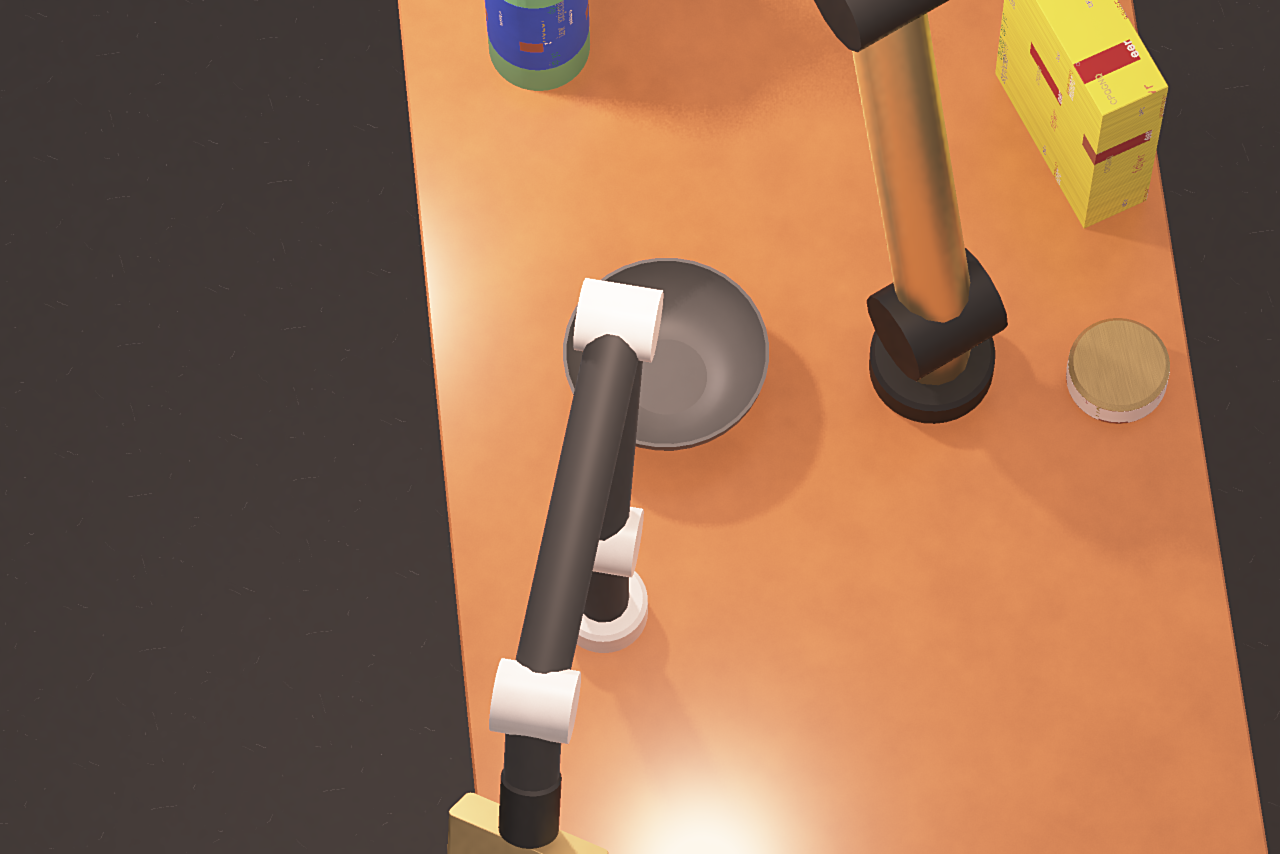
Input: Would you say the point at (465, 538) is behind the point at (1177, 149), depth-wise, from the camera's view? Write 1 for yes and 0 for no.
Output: 0
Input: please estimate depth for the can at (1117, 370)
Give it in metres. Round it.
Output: approx. 4.3 m
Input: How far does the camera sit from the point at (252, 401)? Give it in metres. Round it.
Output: approx. 5.4 m
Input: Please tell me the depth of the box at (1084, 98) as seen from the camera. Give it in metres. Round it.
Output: approx. 4.2 m
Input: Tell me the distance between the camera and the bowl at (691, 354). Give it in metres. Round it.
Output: approx. 4.3 m
